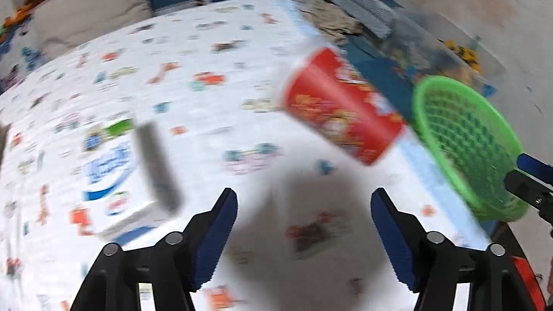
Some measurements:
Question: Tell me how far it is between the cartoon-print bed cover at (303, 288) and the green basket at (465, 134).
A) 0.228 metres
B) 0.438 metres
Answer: B) 0.438 metres

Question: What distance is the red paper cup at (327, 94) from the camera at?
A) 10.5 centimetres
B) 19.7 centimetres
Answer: B) 19.7 centimetres

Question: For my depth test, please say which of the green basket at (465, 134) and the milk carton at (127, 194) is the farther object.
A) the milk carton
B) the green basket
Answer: B) the green basket

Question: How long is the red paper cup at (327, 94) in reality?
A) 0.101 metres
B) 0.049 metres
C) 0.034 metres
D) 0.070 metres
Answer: A) 0.101 metres

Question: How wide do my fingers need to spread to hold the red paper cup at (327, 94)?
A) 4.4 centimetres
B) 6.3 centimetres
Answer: B) 6.3 centimetres

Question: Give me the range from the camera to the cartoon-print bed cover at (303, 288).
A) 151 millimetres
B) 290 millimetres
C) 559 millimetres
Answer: A) 151 millimetres

